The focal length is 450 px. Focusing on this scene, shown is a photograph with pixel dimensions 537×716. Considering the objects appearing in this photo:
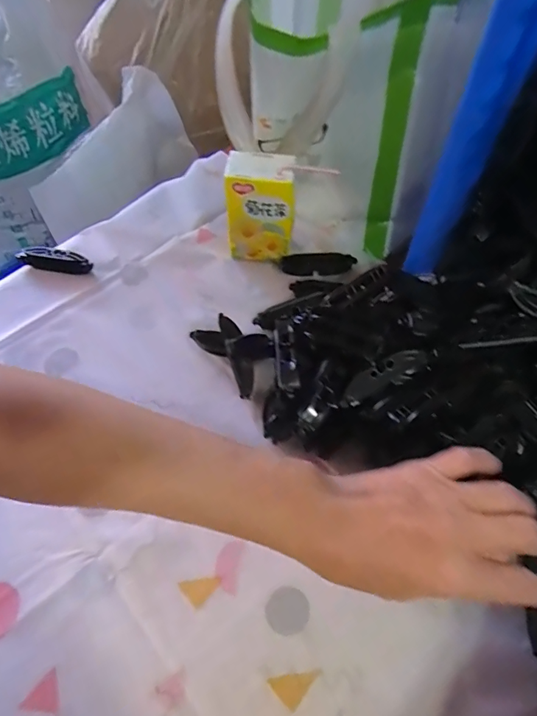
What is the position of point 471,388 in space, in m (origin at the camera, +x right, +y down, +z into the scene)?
(0.160, 0.024, 0.356)

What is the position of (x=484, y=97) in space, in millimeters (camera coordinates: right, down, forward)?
(145, -175, 303)

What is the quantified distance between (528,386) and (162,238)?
0.390 m

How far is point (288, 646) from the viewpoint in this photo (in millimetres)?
315

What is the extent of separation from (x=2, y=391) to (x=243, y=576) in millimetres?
213

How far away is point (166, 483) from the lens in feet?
0.818

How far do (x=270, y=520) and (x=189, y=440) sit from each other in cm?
6.6

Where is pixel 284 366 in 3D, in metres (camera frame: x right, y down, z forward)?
(0.013, 0.007, 0.373)

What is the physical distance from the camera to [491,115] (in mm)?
327

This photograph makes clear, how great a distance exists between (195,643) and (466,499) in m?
0.211

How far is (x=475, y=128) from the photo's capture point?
12.67 inches

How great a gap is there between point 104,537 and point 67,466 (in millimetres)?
137

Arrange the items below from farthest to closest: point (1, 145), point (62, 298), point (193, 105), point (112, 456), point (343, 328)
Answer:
1. point (193, 105)
2. point (1, 145)
3. point (62, 298)
4. point (343, 328)
5. point (112, 456)

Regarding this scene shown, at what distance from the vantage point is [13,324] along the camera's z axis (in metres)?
0.459

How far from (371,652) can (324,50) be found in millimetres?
428

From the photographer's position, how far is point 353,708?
0.972ft

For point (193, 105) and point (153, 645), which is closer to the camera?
point (153, 645)

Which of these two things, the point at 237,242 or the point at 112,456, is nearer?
the point at 112,456

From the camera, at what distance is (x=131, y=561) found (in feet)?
1.120

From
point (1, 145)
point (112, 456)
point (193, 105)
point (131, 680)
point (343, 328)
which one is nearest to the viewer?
point (112, 456)

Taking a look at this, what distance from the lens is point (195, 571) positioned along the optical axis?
34.1cm

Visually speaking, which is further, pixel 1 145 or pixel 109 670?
pixel 1 145

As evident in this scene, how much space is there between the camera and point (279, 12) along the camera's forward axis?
0.400 meters
